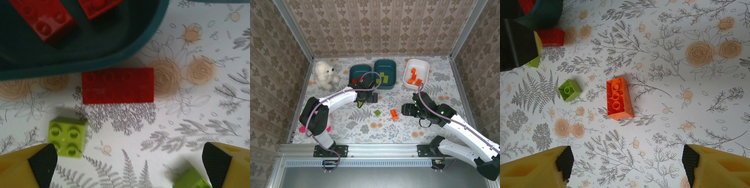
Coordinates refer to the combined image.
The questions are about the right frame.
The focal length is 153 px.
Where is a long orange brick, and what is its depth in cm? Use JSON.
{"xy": [619, 97], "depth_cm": 24.6}
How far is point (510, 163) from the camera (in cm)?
6.7
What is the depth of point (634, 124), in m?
0.263
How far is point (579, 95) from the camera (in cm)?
30.6
